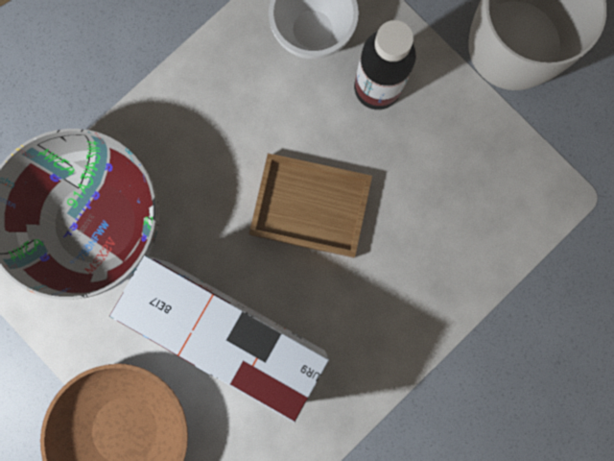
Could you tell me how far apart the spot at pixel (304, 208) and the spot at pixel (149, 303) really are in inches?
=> 7.3 inches
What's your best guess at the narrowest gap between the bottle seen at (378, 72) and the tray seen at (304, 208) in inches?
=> 2.7 inches
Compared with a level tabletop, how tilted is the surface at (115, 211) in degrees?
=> 0°
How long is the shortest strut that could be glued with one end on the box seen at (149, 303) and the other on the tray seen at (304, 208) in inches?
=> 2.4 inches
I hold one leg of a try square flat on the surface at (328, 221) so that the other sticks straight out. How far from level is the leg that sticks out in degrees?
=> 90°
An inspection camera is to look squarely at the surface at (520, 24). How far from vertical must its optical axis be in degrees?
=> 0°
